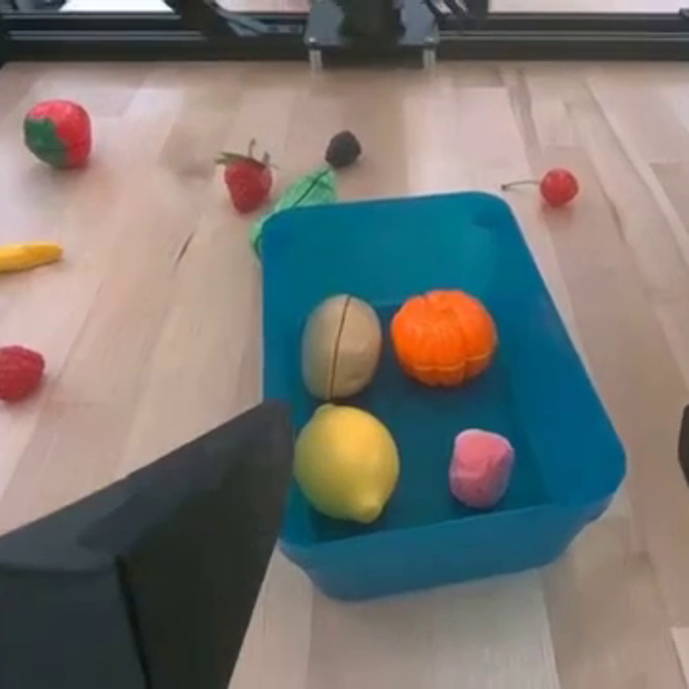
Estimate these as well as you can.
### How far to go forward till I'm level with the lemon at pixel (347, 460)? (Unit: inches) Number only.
4.7

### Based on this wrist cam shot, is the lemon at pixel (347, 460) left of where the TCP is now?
yes

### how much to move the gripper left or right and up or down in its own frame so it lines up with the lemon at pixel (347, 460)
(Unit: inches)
1.7 left, then 2.9 down

